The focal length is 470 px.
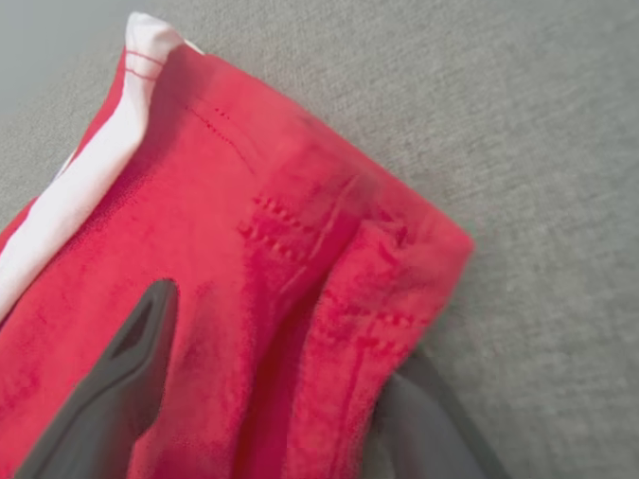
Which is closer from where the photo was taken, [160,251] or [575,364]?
[575,364]

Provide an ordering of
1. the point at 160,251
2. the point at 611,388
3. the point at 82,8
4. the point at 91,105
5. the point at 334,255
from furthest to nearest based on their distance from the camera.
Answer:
the point at 82,8 → the point at 91,105 → the point at 160,251 → the point at 334,255 → the point at 611,388

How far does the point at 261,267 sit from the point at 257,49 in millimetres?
90

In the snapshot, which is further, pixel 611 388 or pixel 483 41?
pixel 483 41

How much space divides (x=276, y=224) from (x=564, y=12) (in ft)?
0.245

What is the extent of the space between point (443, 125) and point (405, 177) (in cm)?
1.4

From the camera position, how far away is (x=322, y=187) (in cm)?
9.5

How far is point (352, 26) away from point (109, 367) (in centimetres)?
11.0

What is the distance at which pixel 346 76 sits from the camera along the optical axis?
0.126 meters

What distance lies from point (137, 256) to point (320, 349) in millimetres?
62

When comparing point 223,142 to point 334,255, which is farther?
point 223,142

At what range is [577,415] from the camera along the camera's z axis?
75 mm

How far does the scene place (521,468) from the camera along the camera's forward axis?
76 mm

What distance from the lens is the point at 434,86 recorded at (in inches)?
4.33

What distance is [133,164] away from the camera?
0.442 feet

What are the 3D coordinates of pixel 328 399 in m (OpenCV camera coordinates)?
(0.001, 0.028, 0.085)

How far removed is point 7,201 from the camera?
0.657ft

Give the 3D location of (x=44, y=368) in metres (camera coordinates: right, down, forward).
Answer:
(-0.073, 0.035, 0.118)

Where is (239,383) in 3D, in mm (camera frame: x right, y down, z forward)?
(-15, 28, 90)

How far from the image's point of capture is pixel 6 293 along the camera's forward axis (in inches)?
5.12

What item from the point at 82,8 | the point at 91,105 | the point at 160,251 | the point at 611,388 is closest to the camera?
the point at 611,388

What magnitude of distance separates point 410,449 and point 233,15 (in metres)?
0.157

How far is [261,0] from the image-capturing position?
165mm
